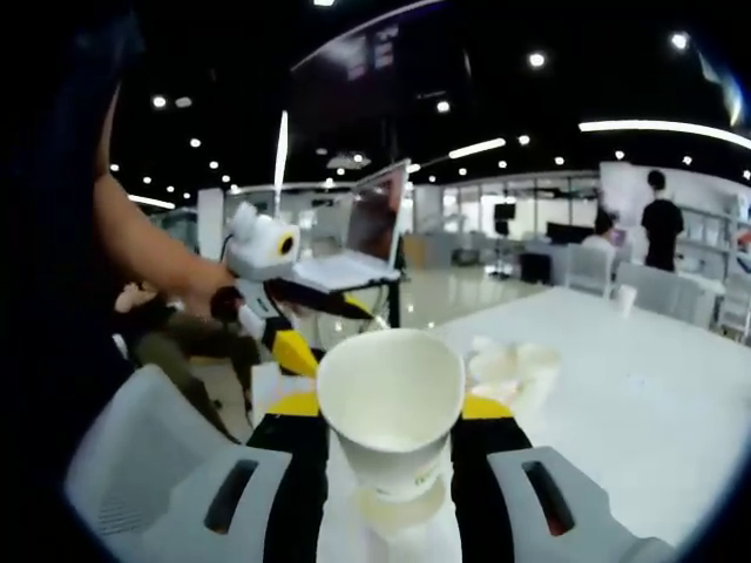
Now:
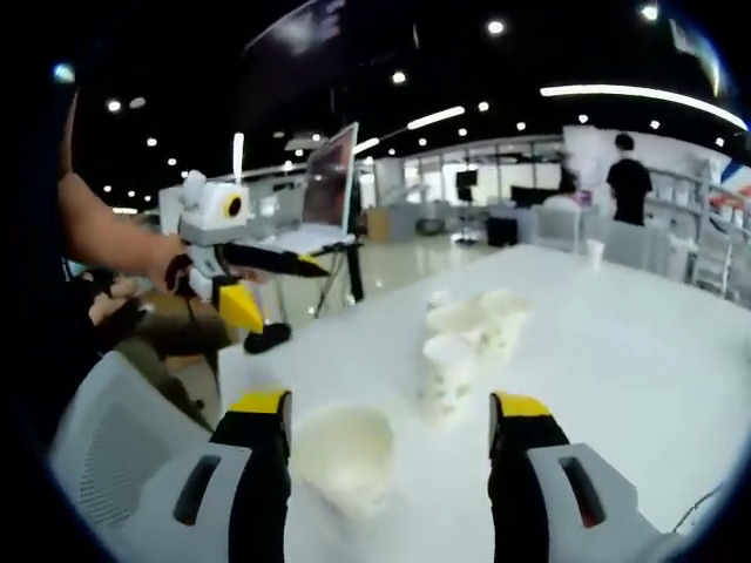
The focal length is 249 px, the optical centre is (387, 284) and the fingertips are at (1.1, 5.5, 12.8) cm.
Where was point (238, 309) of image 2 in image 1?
[295, 356]
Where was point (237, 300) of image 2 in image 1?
[295, 348]
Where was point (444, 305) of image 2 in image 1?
[483, 354]
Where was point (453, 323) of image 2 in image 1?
[491, 373]
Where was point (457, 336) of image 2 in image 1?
[494, 385]
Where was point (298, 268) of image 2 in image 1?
[343, 309]
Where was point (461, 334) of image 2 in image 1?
[498, 384]
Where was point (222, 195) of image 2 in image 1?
[275, 235]
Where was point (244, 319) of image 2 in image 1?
[300, 365]
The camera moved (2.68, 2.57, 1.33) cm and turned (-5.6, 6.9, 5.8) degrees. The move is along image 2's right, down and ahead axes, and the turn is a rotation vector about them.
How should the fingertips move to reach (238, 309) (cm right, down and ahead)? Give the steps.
Match in image 1: (295, 356)
Lens distortion: too large to triangulate
Depth ≈ 19.3 cm
Right of the camera ≈ -13.3 cm
Down from the camera ≈ 2.2 cm
From the fingertips = (right, down, depth) - fingertips = (-13.3, 2.2, 19.3) - (1.1, 5.5, 12.8) = (-14.4, -3.3, 6.5) cm
Between the fingers? no
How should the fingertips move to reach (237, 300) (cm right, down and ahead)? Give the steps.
Match in image 1: (295, 348)
Lens distortion: too large to triangulate
Depth ≈ 19.2 cm
Right of the camera ≈ -13.3 cm
Down from the camera ≈ 1.4 cm
From the fingertips = (right, down, depth) - fingertips = (-13.3, 1.4, 19.2) - (1.1, 5.5, 12.8) = (-14.4, -4.1, 6.4) cm
Between the fingers? no
